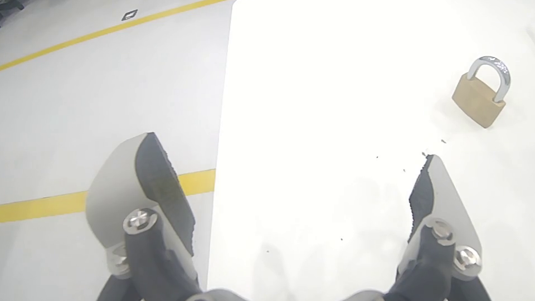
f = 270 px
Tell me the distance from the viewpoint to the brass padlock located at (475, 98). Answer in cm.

23.9 centimeters

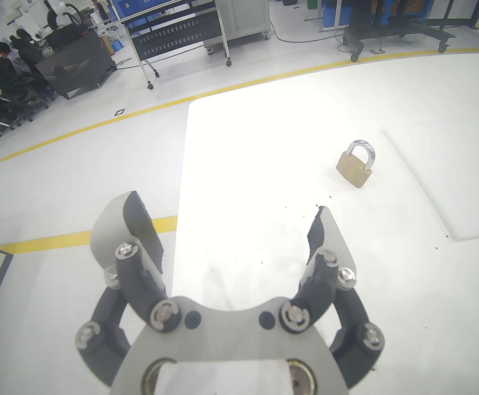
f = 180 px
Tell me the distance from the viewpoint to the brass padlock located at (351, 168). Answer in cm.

23.9 centimeters

